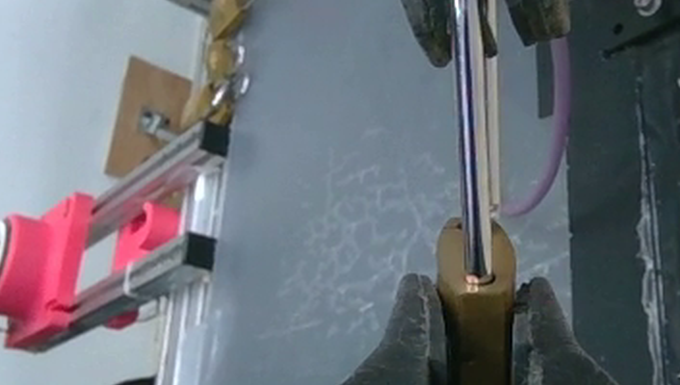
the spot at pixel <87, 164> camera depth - 280.4 cm
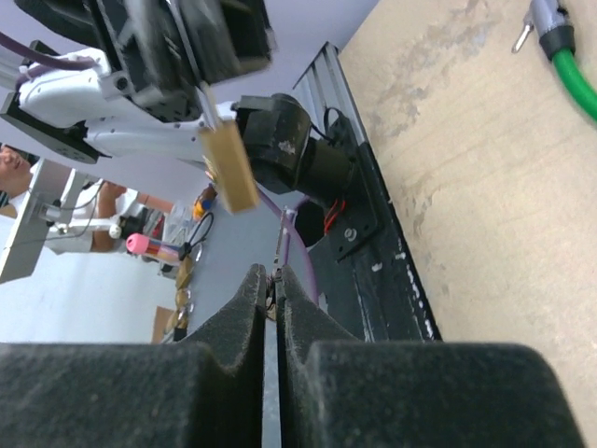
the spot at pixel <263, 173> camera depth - 40.4 cm
